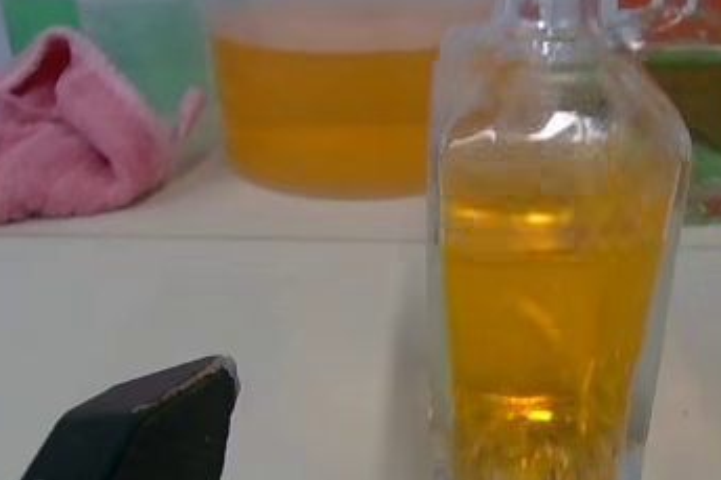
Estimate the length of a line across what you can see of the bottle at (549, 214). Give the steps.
True size: about 5.6 cm
Opposite edges: (428, 212), (681, 218)
Apparent size = sqrt((681 - 428)^2 + (218 - 212)^2) = 253 px
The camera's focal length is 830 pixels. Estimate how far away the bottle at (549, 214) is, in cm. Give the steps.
Depth = focal length * true size / apparent size = 830 * 5.6 / 253 = 18.4 cm
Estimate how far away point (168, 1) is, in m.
0.41
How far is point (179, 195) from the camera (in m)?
0.43
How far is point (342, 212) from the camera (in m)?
0.41
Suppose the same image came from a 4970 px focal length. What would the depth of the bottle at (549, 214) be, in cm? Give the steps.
Depth = focal length * true size / apparent size = 4970 * 5.6 / 253 = 110.0 cm
